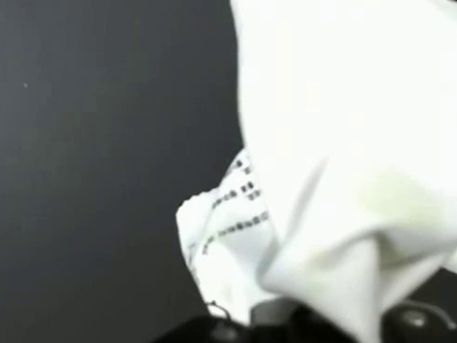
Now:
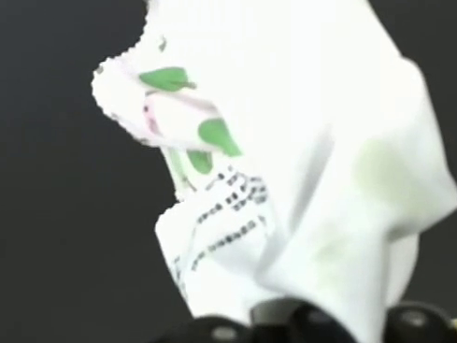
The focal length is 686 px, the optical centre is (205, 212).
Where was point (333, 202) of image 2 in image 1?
moved
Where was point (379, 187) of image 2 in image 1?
moved
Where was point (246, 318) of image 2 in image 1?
moved
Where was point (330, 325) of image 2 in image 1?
on the gripper
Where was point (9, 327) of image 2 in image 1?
out of view
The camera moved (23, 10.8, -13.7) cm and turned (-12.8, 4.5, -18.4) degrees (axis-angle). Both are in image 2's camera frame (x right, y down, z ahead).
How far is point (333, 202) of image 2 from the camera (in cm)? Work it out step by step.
In image 1: it moved, so can't triangulate
Estimated depth ≈ 14.1 cm
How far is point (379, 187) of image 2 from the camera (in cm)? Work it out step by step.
In image 1: it moved, so can't triangulate
Estimated depth ≈ 14.1 cm
